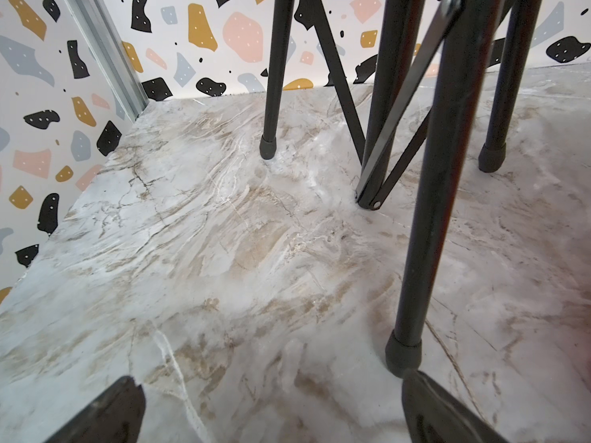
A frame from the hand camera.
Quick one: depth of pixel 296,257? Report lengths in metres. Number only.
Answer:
0.215
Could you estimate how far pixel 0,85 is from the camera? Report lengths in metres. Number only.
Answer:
0.259
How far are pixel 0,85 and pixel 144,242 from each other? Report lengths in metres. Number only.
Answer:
0.226
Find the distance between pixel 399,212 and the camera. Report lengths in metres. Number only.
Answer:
0.238
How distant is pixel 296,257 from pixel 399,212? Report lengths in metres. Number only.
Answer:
0.097
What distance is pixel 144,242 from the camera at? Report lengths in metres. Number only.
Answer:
0.235
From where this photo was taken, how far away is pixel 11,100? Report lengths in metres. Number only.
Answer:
0.269
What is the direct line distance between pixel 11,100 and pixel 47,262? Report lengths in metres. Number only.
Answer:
0.180
